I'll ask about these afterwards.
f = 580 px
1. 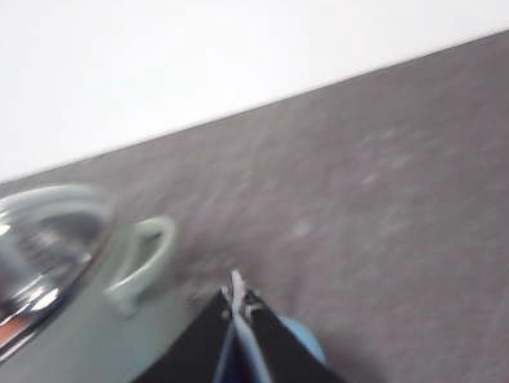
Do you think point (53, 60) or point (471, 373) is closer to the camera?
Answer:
That's point (471, 373).
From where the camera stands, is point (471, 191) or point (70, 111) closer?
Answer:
Looks like point (471, 191).
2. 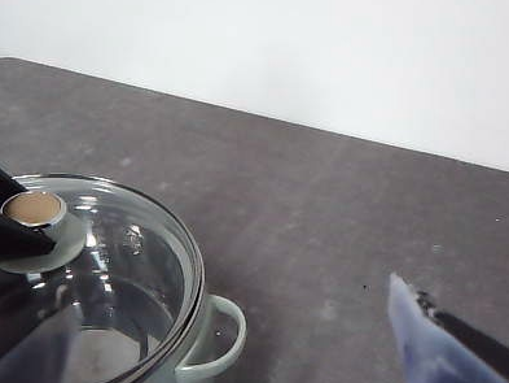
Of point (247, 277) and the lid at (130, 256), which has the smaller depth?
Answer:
The lid at (130, 256) is closer to the camera.
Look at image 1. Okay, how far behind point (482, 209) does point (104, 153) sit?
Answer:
Around 0.478 metres, I think.
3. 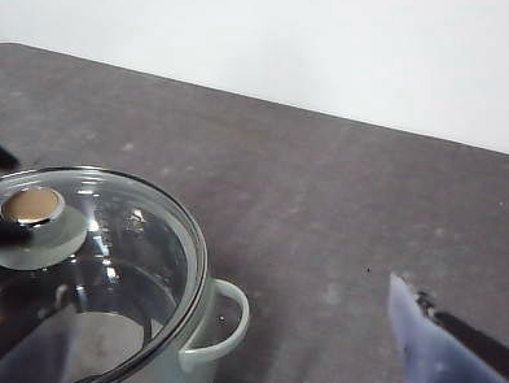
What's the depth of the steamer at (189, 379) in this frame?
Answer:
The steamer at (189, 379) sits about 0.417 metres away.
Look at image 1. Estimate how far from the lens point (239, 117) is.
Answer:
Its depth is about 0.836 metres.
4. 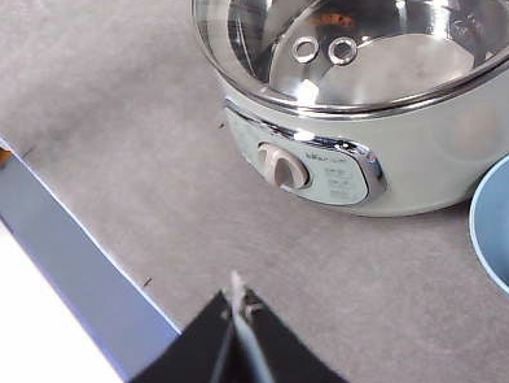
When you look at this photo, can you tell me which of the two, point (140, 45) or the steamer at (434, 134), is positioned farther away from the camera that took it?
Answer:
The farther one is point (140, 45).
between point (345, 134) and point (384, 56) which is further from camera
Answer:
Point (384, 56) is further away.
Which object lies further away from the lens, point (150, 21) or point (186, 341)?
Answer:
That's point (150, 21).
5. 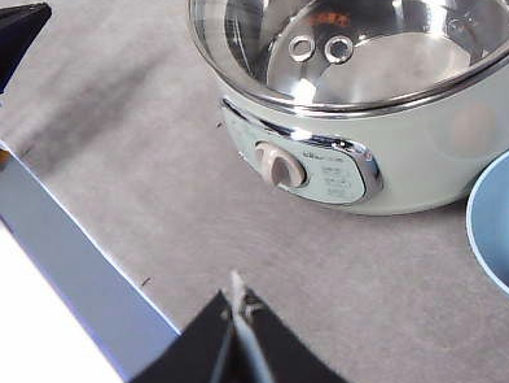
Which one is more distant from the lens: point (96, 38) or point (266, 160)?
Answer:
I'd go with point (96, 38).
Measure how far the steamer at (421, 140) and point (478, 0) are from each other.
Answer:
Estimated: 0.160 metres.
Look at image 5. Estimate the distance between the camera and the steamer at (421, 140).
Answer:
I'd estimate 0.339 metres.
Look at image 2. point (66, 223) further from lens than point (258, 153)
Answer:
No
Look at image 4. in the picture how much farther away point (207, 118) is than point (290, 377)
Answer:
Estimated 0.445 metres.
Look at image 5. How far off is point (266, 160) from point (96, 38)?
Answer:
About 0.359 metres, straight-line.
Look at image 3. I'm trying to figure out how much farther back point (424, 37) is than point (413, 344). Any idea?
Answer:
Something like 0.623 metres.
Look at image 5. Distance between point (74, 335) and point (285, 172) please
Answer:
That's roughly 0.232 metres.
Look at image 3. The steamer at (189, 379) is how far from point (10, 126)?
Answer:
Best guess: 0.559 metres.
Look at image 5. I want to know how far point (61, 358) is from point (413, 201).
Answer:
Somewhere around 0.299 metres.
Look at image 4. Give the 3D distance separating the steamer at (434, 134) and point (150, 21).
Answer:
They're about 0.396 metres apart.
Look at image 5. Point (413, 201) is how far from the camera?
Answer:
That's 0.388 metres.
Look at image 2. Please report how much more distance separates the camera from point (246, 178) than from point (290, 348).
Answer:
Roughly 0.212 metres.
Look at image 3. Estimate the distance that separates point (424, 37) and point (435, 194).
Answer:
0.199 metres
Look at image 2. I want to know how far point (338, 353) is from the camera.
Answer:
Its depth is about 0.552 metres.
